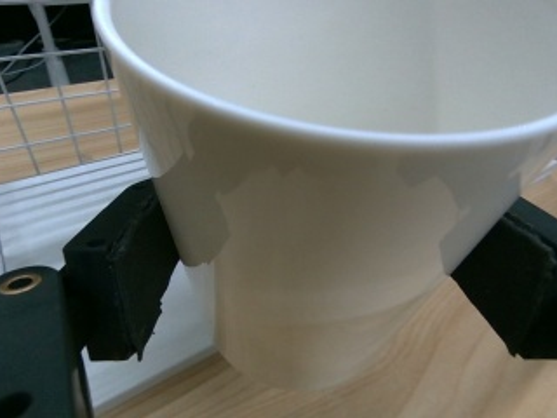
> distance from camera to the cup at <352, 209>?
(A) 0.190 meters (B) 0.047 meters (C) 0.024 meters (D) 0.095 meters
(B)
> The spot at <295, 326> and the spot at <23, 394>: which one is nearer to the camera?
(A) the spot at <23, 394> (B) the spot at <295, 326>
(A)
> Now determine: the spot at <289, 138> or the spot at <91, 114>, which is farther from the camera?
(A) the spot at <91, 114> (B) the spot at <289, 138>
(A)
